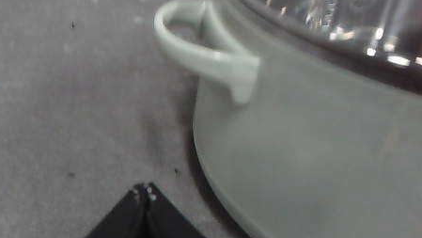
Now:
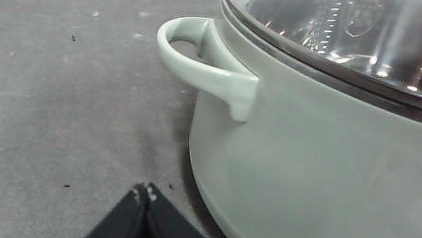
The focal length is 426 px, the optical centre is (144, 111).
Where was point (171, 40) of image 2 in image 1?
[169, 25]
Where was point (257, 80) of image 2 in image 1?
[257, 61]
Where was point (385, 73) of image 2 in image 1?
[392, 46]
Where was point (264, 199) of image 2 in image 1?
[270, 182]
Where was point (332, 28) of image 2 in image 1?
[336, 2]
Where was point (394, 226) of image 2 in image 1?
[403, 204]
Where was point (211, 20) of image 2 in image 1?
[210, 1]
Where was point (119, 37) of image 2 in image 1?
[120, 22]
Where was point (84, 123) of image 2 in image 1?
[86, 112]
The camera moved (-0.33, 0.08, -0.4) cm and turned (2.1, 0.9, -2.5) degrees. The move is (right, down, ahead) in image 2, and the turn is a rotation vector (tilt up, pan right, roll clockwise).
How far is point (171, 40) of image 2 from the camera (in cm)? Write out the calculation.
Match in image 1: (169, 25)
Lens distortion: small
With the camera's turn undone = (169, 25) rotated by (-2.1, -0.9, 2.5) degrees = (166, 42)
Parallax in x = 166 - 171 = -5 px, too small to triangulate
Estimated depth: about 23.4 cm
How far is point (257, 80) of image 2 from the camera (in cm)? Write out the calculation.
Match in image 1: (257, 61)
Lens distortion: small
With the camera's turn undone = (257, 61) rotated by (-2.1, -0.9, 2.5) degrees = (251, 82)
Parallax in x = 251 - 257 = -6 px, too small to triangulate
Estimated depth: about 19.4 cm
